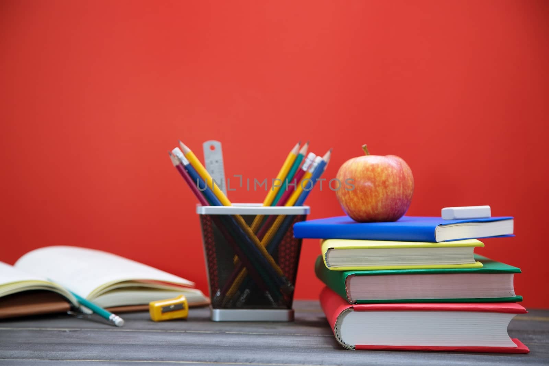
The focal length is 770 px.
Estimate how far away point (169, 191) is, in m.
1.059
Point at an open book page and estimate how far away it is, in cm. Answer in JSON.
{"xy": [89, 269], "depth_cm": 89.2}
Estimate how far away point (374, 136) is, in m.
1.003
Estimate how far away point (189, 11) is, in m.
1.053
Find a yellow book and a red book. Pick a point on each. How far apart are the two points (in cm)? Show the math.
Yellow book: at (398, 254), depth: about 68.0 cm
Red book: at (422, 325), depth: about 66.5 cm
Offset in the image plane: about 6.3 cm
Depth offset = 68.0 - 66.5 = 1.5 cm
Distance = sqrt(offset in the image plane^2 + depth offset^2) = sqrt(6.3^2 + 1.5^2) = 6.5 cm
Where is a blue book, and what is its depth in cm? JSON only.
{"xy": [406, 229], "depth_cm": 68.5}
